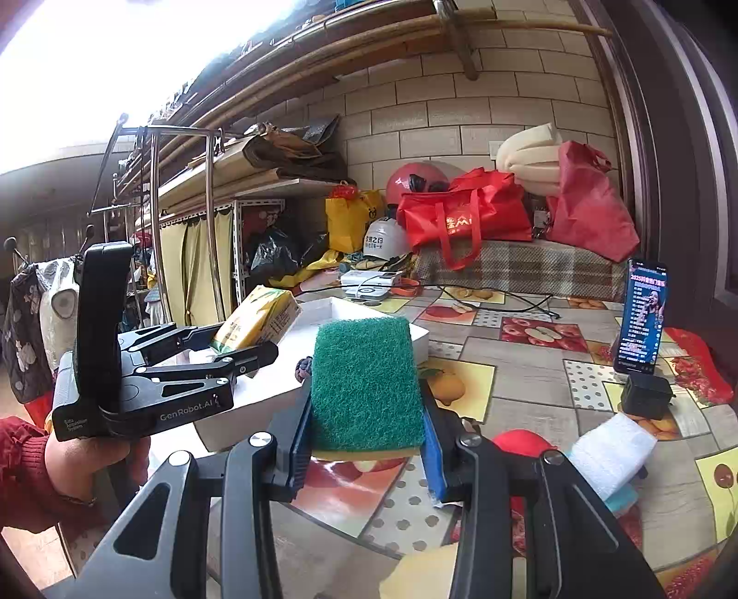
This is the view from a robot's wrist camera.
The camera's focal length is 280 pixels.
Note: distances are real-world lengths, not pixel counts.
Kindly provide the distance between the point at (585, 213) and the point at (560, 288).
About 0.23m apart.
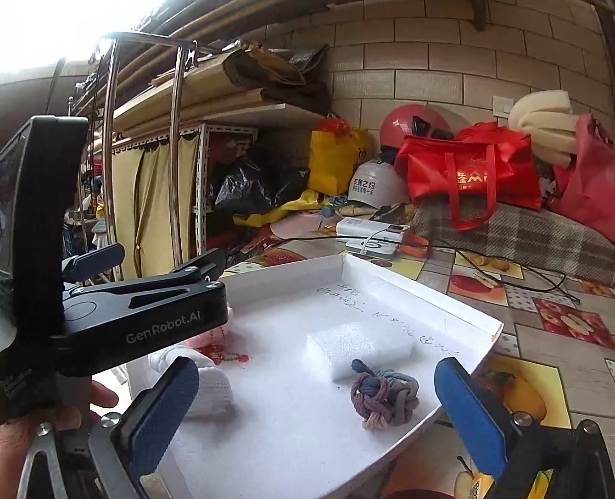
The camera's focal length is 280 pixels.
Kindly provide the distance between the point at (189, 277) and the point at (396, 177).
About 0.84m apart.
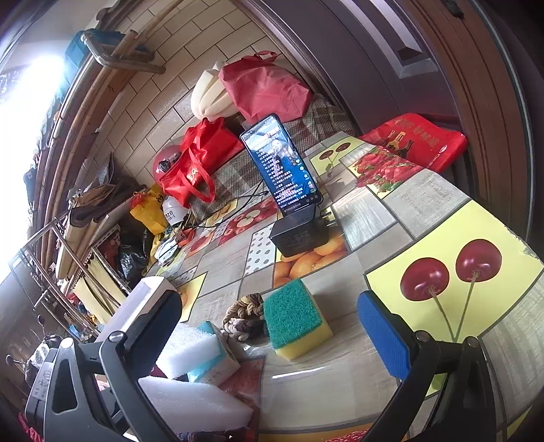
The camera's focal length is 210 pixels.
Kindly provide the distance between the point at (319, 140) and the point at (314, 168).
About 0.25m apart.
